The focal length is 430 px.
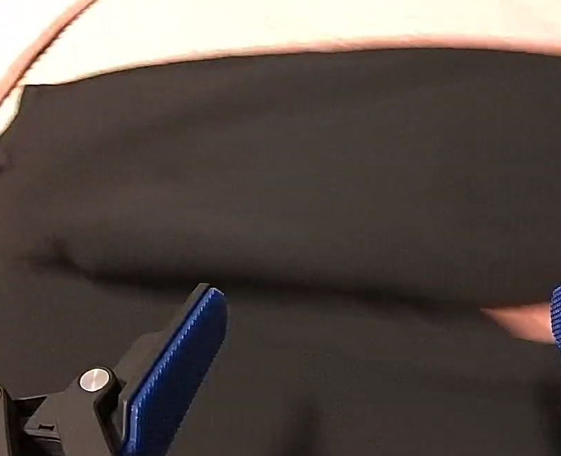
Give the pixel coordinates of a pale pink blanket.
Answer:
[3,33]

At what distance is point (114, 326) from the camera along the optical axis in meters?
0.204

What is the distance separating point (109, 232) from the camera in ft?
0.705

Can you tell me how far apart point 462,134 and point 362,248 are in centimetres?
9.2

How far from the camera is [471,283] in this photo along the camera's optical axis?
16.5 centimetres

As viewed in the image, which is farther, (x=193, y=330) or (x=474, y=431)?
(x=474, y=431)

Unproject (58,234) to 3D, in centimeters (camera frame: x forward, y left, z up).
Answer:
(23.0, 13.1, -0.7)

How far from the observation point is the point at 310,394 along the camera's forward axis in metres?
0.164

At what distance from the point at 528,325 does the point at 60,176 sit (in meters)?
0.309

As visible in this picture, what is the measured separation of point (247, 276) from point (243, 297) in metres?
0.011

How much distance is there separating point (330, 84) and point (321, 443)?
0.207m

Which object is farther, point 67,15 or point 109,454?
point 67,15

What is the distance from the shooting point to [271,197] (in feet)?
0.710

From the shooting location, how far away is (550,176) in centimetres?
18.4

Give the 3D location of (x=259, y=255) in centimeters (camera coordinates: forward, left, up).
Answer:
(19.0, 0.9, -1.2)

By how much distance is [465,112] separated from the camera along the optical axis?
22.2 centimetres

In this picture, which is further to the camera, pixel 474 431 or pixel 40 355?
pixel 40 355

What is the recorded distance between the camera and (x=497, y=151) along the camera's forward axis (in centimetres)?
20.2
